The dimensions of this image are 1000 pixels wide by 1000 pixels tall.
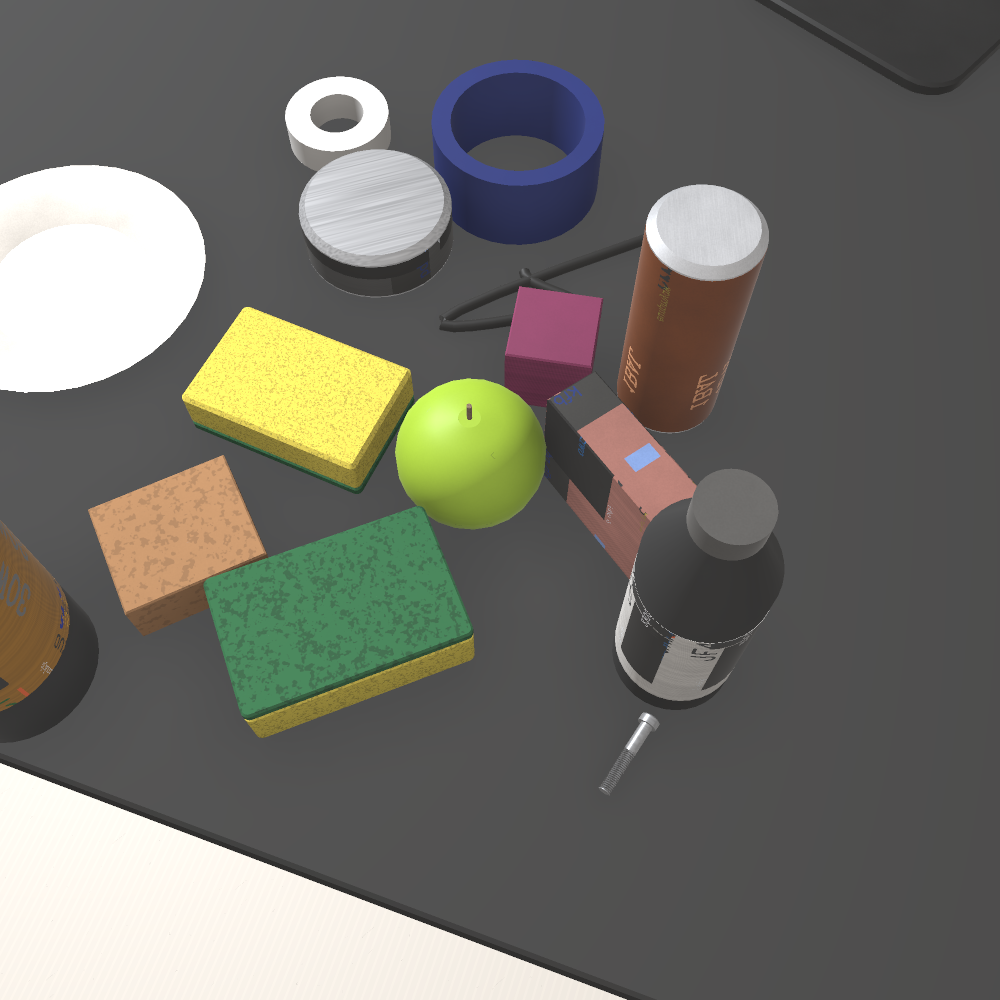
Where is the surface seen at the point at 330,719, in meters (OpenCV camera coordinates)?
(-0.078, 0.101, 0.498)

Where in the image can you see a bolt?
[629,751]

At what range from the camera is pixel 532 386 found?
55.9cm

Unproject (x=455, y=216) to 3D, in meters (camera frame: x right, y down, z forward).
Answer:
(-0.026, -0.165, 0.629)

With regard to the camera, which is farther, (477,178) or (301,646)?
(477,178)

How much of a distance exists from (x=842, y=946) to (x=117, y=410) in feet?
1.436

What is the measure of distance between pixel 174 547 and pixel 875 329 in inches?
15.43

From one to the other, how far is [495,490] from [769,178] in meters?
0.296

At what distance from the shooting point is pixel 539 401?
571 millimetres

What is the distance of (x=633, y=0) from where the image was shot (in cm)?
72.3

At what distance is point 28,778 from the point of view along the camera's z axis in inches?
54.22

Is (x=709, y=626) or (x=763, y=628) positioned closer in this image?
(x=709, y=626)

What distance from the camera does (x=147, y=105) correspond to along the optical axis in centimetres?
67.7

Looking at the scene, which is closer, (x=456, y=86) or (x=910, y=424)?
(x=910, y=424)

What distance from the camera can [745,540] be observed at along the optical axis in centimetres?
37.1

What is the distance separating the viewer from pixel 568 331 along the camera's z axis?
54.5 centimetres

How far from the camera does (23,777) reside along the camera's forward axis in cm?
137.8

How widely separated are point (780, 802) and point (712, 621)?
0.419 feet
